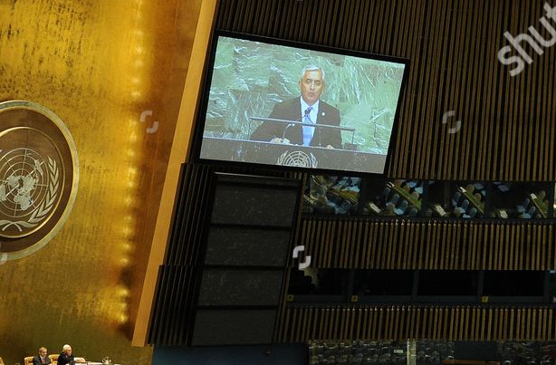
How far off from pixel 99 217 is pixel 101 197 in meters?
0.42

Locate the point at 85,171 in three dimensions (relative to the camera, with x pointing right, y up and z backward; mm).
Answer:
(-3962, 206, -19787)

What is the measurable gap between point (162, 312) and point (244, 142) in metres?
3.95

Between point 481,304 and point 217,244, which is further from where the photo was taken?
point 481,304

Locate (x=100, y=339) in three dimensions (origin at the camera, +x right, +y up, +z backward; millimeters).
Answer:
(-3755, -3333, -20092)

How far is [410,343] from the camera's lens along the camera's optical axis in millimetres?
24701

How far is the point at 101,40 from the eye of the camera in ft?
64.8

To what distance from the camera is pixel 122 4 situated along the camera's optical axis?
65.5 feet

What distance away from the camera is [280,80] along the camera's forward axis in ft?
64.3

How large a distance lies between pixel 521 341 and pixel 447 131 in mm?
6256

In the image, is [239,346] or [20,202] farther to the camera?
[239,346]

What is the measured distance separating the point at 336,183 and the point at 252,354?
14.8 feet

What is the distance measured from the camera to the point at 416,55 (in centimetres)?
2174

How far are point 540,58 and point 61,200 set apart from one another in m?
11.6

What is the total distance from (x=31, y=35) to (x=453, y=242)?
10873 millimetres

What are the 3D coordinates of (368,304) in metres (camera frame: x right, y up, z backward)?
(2.16, -2.94, -22.64)

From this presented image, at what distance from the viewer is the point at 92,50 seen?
19656 millimetres

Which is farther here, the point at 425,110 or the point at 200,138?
the point at 425,110

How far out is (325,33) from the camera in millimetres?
20340

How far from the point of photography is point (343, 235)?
2216 centimetres

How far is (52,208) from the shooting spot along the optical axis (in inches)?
759
